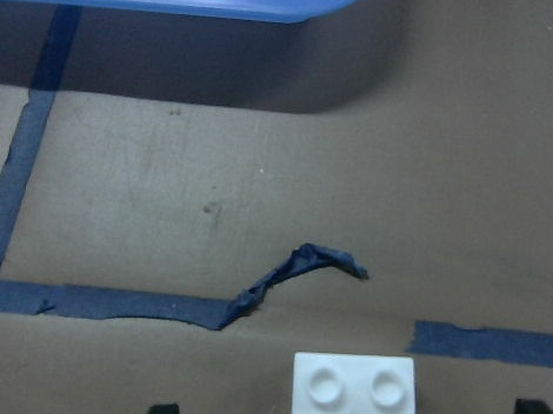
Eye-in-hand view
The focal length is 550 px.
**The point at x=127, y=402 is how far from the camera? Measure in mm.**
160 mm

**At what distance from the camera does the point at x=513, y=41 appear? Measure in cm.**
20.6 cm

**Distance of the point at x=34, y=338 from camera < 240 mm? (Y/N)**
Y

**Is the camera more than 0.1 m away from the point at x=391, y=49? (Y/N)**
Y

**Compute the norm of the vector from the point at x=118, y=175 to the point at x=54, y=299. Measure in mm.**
45 mm

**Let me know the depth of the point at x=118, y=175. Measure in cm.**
18.8 cm

